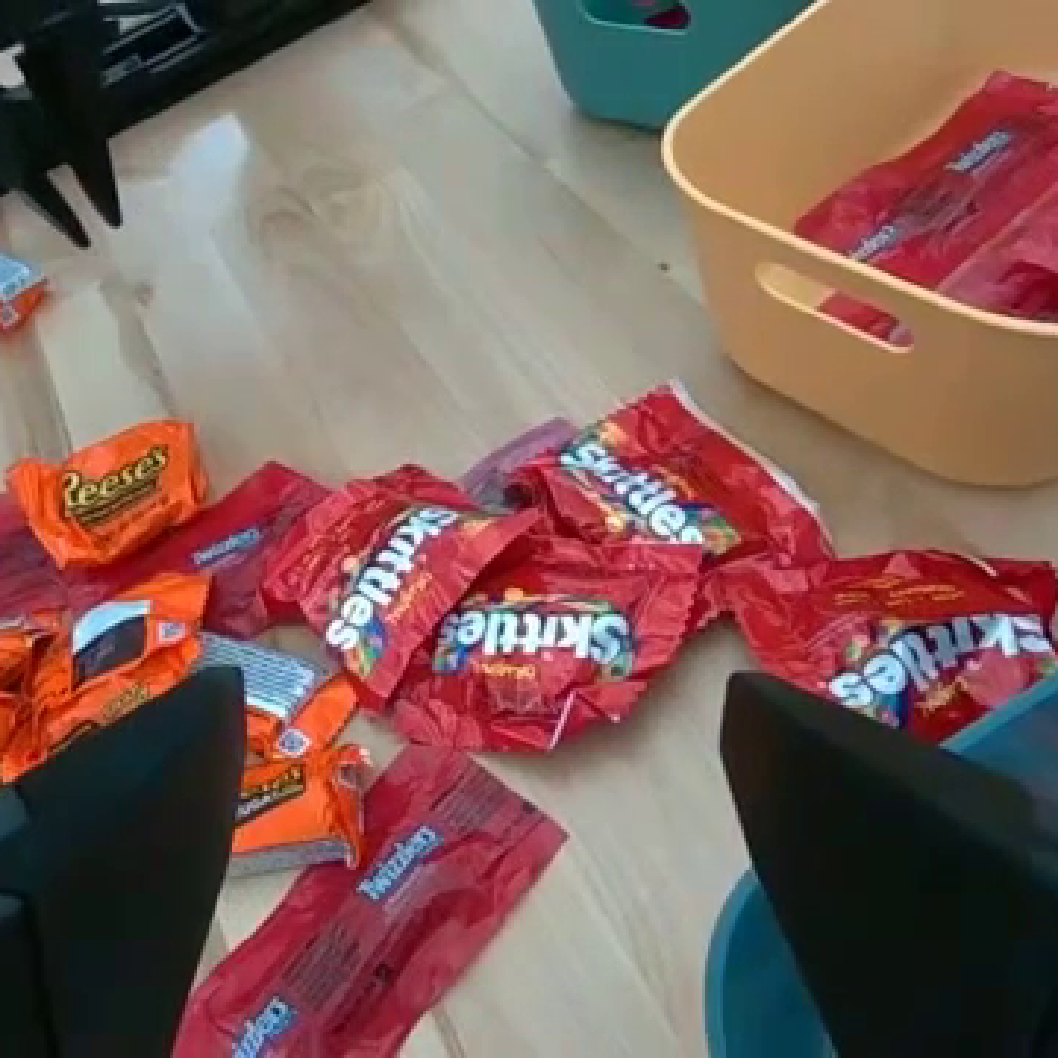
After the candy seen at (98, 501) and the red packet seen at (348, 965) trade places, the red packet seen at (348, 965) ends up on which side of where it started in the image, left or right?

Left.

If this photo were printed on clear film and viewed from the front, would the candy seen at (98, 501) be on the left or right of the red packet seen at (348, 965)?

Left.

